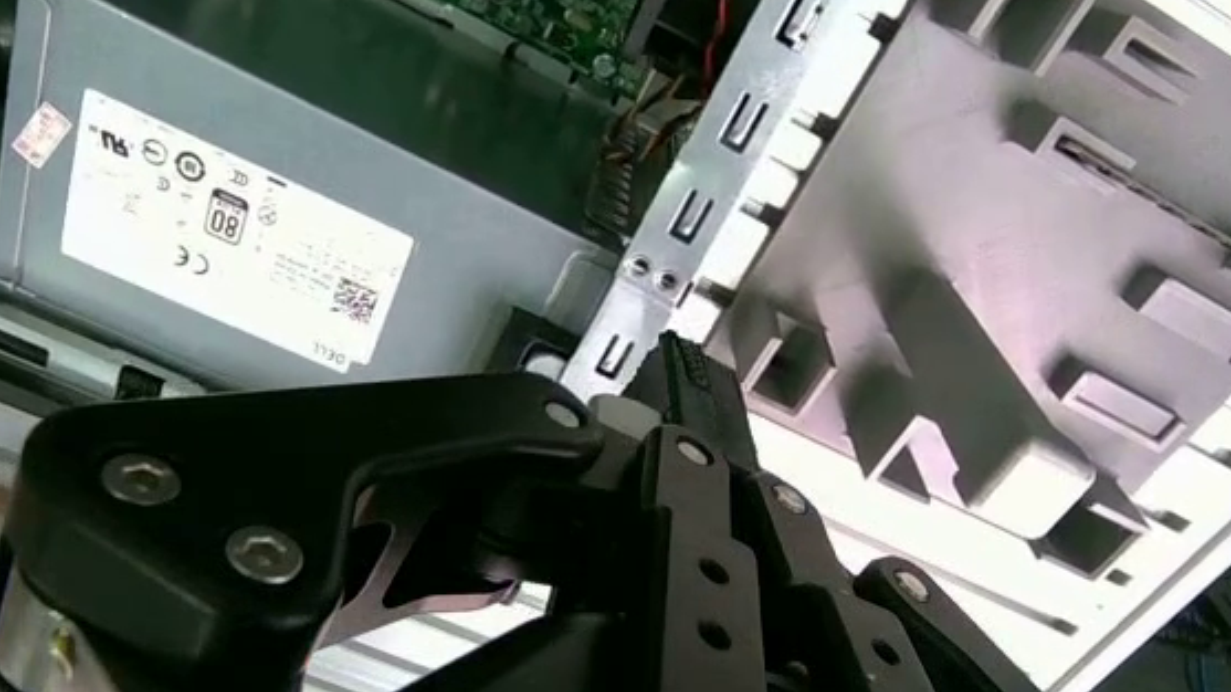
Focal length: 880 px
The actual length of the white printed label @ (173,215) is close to 7.7 centimeters.
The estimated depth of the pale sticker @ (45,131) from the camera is 19.6 centimeters.
